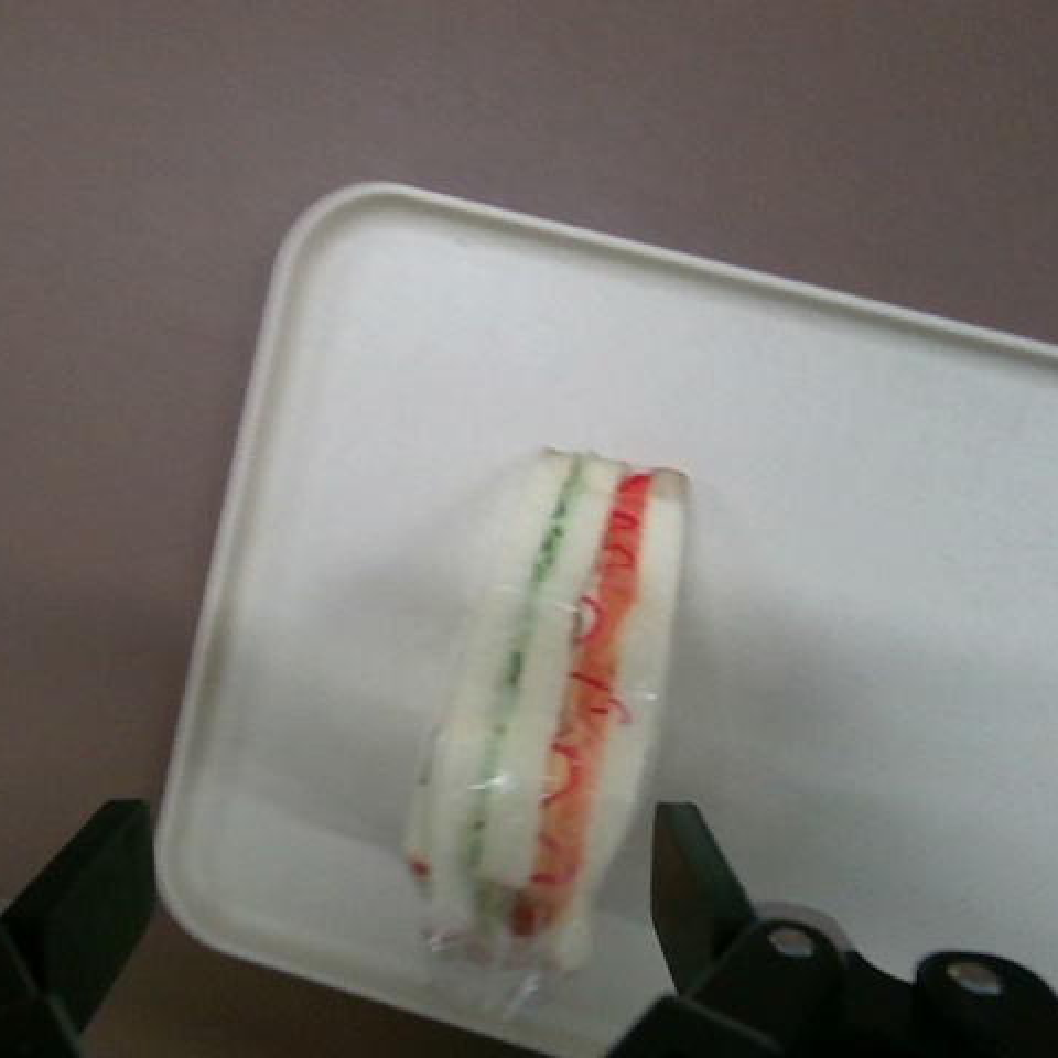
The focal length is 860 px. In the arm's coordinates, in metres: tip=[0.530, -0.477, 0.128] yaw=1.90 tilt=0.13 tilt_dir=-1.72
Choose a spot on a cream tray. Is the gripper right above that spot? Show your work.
Cream tray: pixel (909, 574)
Going straight down, the gripper lands at: (444, 736)
Offset right in the picture ≈ 0.136 m
Offset up in the picture ≈ 0.029 m
Picture right, in the arm's axes = (cos(yaw), sin(yaw)) = (cos(1.90), sin(1.90)) = (-0.323, 0.946)
Picture up, in the arm's axes = (-sin(yaw), cos(yaw)) = (-0.946, -0.323)
Move = offset right × picture right + offset up × picture up = 0.136 × (-0.323, 0.946) + 0.029 × (-0.946, -0.323) = (-0.071, 0.119) m
New position = tip + move = (0.530, -0.477) + (-0.071, 0.119) = (0.459, -0.358) m
Distance to move = √((-0.071)² + 0.119²) = 0.139 m
Lined up (within 0.02 m)? 0.139 ≥ 0.02, so no
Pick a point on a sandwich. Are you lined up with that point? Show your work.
Sandwich: pixel (552, 706)
Going straight down, the gripper lands at: (444, 736)
Offset right in the picture ≈ 0.026 m
Offset up in the picture ≈ 0.006 m
Picture right, in the arm's axes = (cos(yaw), sin(yaw)) = (cos(1.90), sin(1.90)) = (-0.323, 0.946)
Picture up, in the arm's axes = (-sin(yaw), cos(yaw)) = (-0.946, -0.323)
Move = offset right × picture right + offset up × picture up = 0.026 × (-0.323, 0.946) + 0.006 × (-0.946, -0.323) = (-0.014, 0.023) m
New position = tip + move = (0.530, -0.477) + (-0.014, 0.023) = (0.516, -0.454) m
Distance to move = √((-0.014)² + 0.023²) = 0.027 m
Lined up (within 0.02 m)? 0.027 ≥ 0.02, so no
